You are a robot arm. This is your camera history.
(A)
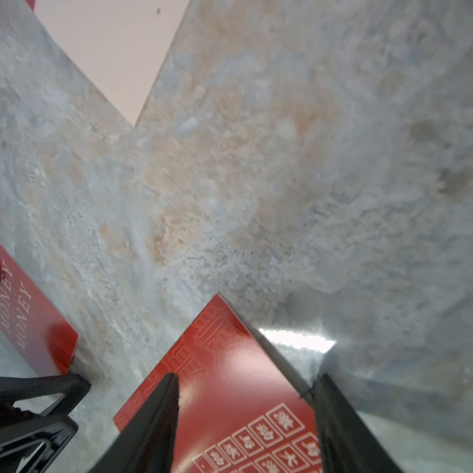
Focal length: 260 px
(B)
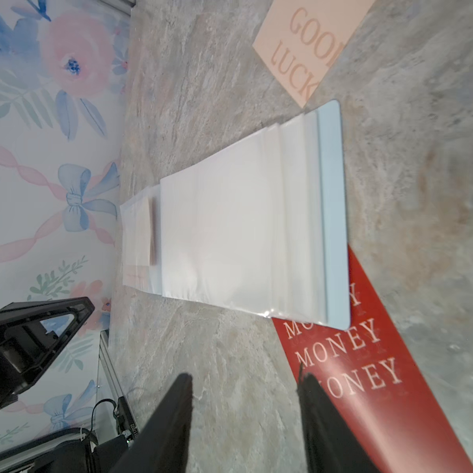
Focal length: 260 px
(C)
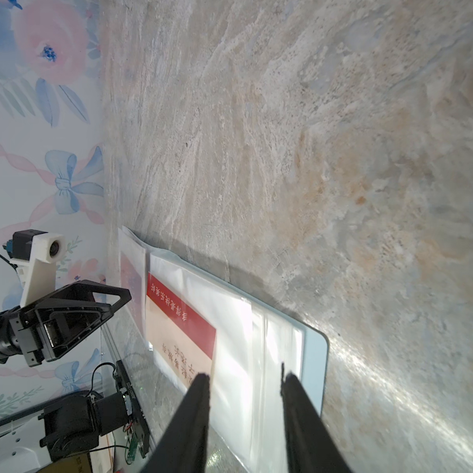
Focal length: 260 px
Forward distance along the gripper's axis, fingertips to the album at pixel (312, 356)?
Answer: 2.5 in
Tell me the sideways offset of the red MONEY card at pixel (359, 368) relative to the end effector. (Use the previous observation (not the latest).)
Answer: right: 2.7 in
